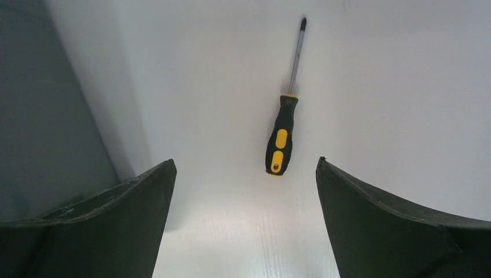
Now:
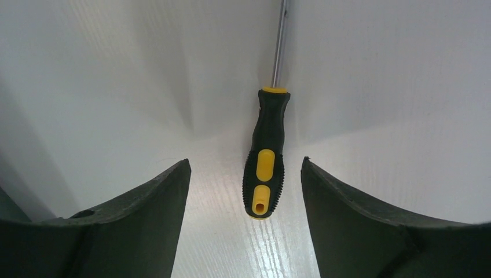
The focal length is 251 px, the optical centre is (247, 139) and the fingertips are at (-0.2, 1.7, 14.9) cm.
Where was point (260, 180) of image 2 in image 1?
[277, 148]
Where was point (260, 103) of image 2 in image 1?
[280, 103]
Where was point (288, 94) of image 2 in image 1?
[297, 99]
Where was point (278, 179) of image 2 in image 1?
[288, 149]
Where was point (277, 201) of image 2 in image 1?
[287, 164]
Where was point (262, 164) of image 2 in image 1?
[279, 138]
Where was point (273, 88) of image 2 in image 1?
[288, 94]
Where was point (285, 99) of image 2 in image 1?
[295, 101]
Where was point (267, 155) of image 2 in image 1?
[283, 132]
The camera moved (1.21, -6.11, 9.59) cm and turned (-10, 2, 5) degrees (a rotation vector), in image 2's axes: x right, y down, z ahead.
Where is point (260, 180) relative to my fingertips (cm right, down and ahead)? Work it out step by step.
Match in image 1: (277, 148)
Lens distortion: small
Without the rotation = (277, 148) rotated by (10, -2, -5) degrees = (267, 102)
Disparity in y = 102 - 180 = -78 px
Pixels from centre = 102 - 139 = -37 px
Depth = (focal length * move down - pixels from centre * move ahead) / disparity = (251 * (-6.11) - (-37) * 9.59) / (-78) = (-1533.61 - (-354.83)) / (-78) = -1178.78 / (-78) = 15.1 cm
Right of the camera = (x - centre x) * depth / focal length = (260 - 247) * 15.1 / 251 = 0.8 cm
Down from the camera = (y - centre y) * depth / focal length = (180 - 139) * 15.1 / 251 = 2.5 cm
Offset = (right, down, depth) - fingertips = (0.8, 2.5, 15.1) - (-0.2, 1.7, 14.9) = (1.0, 0.8, 0.2) cm
Would the fingertips close on that exact spot? yes
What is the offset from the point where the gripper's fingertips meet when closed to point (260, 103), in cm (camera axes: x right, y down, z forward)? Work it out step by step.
Match in image 1: (280, 103)
Lens distortion: small
Without the rotation = (280, 103) rotated by (10, -2, -5) degrees = (267, 54)
Disparity in y = 54 - 103 = -49 px
Pixels from centre = 54 - 139 = -85 px
Depth = (focal length * move down - pixels from centre * move ahead) / disparity = (251 * (-6.11) - (-85) * 9.59) / (-49) = (-1533.61 - (-815.15)) / (-49) = -718.46 / (-49) = 14.7 cm
Right of the camera = (x - centre x) * depth / focal length = (260 - 247) * 14.7 / 251 = 0.8 cm
Down from the camera = (y - centre y) * depth / focal length = (103 - 139) * 14.7 / 251 = -2.1 cm
Offset = (right, down, depth) - fingertips = (0.8, -2.1, 14.7) - (-0.2, 1.7, 14.9) = (1.0, -3.8, -0.2) cm
Would the fingertips close on that exact spot? no
